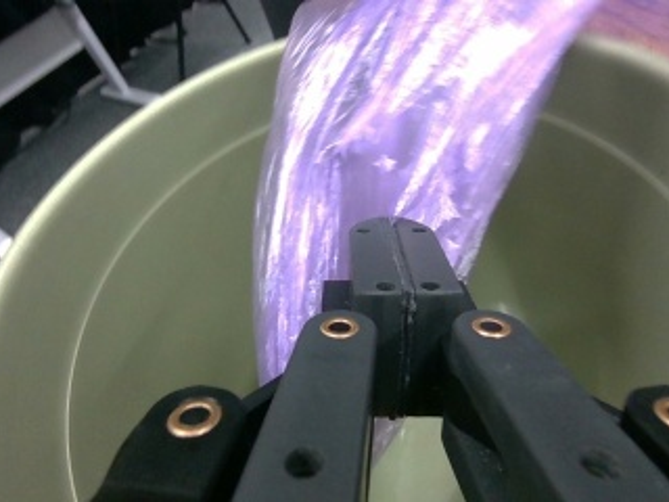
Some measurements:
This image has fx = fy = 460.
Work out how far point (523, 360) is from the camera's viewpoint. Use millimetres. Return JSON.
Answer: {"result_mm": 65}
Point (494, 61) closer than point (13, 212)? Return JSON.
Answer: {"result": true}
depth from camera for point (391, 341)
Use millimetres. Return JSON.
Answer: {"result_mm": 85}
How much more remote from the camera is point (628, 243) than point (19, 404) (millimetres)? Return JSON.
Answer: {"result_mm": 33}
How far away from the viewer does point (567, 38) sit (millimetres)? Return JSON.
Answer: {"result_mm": 139}
